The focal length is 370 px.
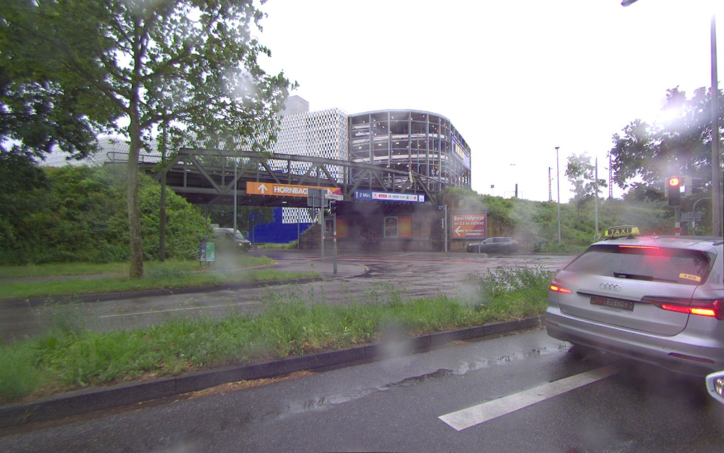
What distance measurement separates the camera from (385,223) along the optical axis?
44.5 meters

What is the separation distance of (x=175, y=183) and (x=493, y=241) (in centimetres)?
2768

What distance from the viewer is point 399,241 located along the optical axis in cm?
4393

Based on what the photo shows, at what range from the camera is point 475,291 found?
7052 mm

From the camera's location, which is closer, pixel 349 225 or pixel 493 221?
pixel 493 221

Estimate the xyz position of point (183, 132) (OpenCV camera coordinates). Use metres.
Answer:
(-8.10, -4.14, 16.54)

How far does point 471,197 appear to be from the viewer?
40.6 metres

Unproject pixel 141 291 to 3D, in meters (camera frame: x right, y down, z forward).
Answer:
(-6.12, 1.64, 10.18)

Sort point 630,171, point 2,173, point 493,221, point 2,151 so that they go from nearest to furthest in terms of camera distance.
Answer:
1. point 2,173
2. point 2,151
3. point 493,221
4. point 630,171

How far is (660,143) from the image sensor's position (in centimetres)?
5159

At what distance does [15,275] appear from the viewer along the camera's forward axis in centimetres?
1360

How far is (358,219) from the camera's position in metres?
46.4

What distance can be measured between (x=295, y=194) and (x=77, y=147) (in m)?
18.0

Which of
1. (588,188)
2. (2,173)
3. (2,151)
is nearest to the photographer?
(2,173)

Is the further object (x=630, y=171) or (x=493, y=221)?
(x=630, y=171)

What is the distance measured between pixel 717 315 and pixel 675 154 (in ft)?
185

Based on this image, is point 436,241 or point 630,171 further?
point 630,171

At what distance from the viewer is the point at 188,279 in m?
11.2

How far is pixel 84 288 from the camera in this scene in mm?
9638

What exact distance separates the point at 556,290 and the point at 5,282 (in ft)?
46.9

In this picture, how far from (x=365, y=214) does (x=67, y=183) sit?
2931cm

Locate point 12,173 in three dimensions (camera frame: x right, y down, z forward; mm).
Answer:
(-14921, -2275, 15731)

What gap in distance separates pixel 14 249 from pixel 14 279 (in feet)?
30.9
